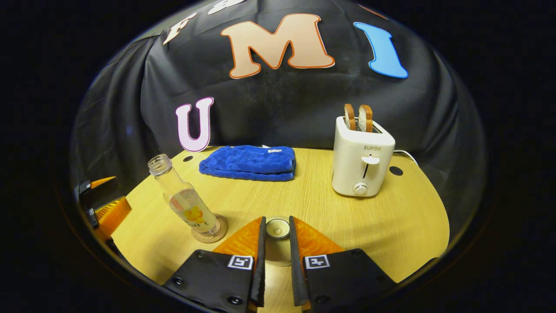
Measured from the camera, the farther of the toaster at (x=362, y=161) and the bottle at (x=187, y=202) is the toaster.
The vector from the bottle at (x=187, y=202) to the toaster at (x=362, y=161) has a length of 321 mm.
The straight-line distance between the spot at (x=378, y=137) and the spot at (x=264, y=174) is 321 mm.
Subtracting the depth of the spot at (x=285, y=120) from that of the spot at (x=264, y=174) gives -122 mm.
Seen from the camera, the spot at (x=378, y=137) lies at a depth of 230 mm.
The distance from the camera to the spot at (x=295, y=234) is 105 mm.
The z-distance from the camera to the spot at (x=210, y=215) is 219 mm.
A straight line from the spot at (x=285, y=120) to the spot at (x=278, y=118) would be 32 mm long.
